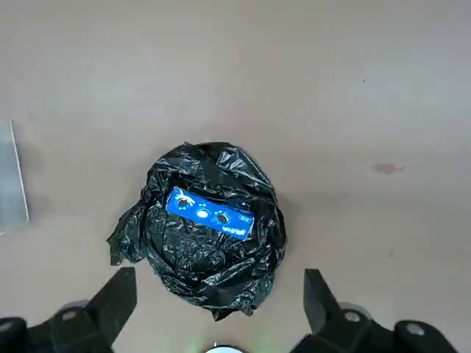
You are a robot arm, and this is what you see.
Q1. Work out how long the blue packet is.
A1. Around 7.1 in

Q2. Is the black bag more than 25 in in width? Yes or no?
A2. No

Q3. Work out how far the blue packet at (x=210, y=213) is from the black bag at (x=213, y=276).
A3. Around 6.7 in

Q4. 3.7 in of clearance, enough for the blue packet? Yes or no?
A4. Yes

